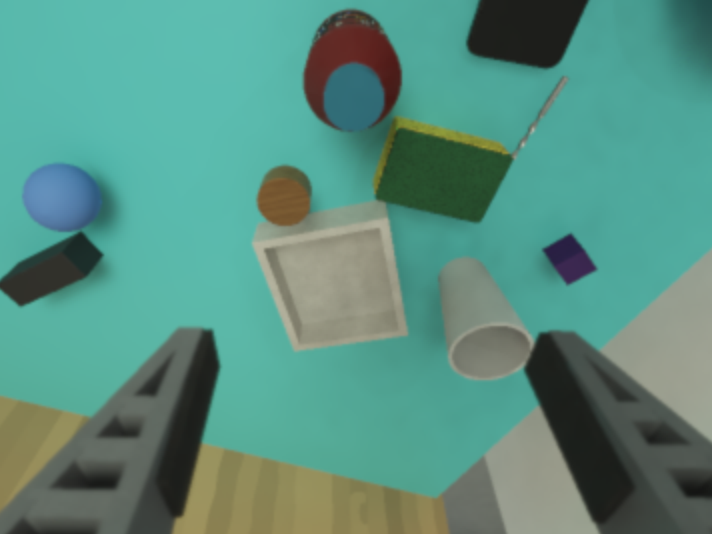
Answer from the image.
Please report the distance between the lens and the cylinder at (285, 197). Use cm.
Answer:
Looks like 35.2 cm.
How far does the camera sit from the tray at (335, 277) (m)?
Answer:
0.431 m from the camera.
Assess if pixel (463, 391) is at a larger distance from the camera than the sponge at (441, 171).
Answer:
Yes
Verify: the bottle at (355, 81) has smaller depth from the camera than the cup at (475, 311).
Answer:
Yes
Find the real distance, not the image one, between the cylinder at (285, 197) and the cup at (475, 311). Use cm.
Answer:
About 17.8 cm.
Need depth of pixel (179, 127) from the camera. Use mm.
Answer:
340 mm.
